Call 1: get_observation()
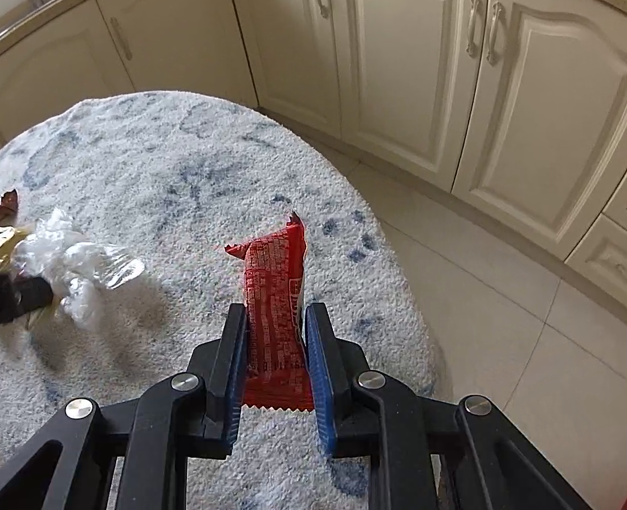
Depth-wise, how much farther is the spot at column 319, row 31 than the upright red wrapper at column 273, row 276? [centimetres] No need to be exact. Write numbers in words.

Seventy-one centimetres.

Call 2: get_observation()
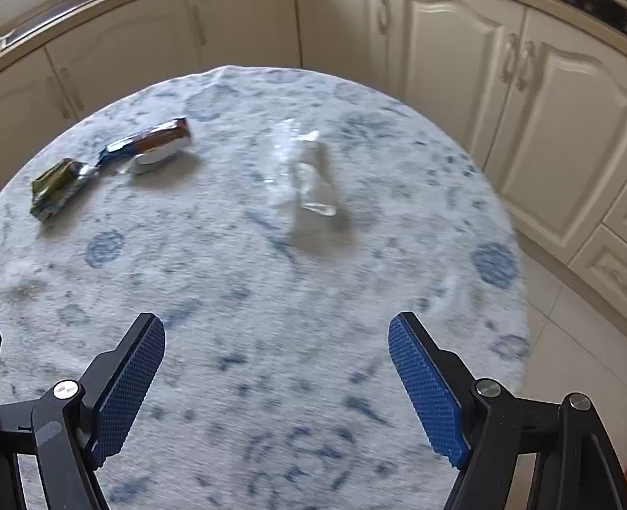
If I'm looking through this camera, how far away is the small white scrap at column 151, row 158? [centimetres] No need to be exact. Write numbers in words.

Thirty centimetres.

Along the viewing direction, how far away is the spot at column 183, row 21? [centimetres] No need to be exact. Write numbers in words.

Eighty-one centimetres.

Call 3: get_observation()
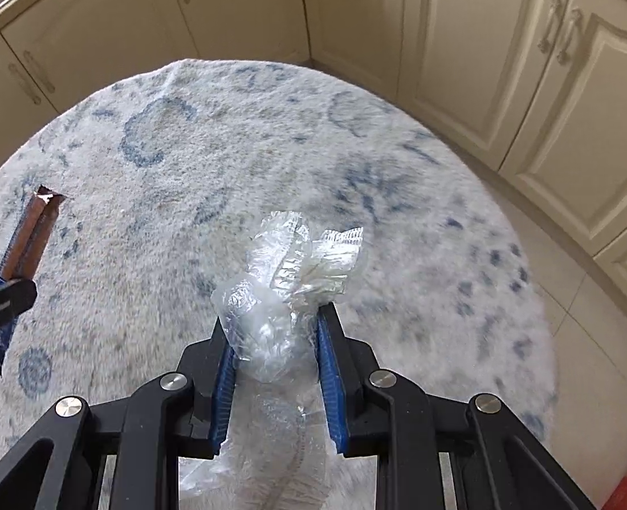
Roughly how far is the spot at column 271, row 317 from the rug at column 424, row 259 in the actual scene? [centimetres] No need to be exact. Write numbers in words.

Eleven centimetres.

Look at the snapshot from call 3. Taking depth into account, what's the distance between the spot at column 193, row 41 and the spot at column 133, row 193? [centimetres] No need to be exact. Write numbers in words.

Eighty-three centimetres.

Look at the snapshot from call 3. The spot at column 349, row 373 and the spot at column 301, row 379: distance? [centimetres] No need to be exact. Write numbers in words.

Three centimetres.

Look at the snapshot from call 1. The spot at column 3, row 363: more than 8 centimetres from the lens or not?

Yes.

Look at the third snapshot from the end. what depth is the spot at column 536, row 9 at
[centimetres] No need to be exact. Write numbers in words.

Forty-four centimetres.

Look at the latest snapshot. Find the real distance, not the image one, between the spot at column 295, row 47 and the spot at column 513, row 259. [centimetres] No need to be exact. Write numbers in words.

One hundred twenty centimetres.

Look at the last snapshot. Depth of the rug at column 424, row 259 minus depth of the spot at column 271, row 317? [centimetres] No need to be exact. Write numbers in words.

Eight centimetres.

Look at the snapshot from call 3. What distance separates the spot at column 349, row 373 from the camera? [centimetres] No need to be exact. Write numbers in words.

Eight centimetres.

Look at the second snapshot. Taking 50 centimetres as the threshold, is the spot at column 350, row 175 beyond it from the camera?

No.

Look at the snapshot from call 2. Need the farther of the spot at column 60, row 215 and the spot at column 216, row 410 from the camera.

The spot at column 60, row 215.

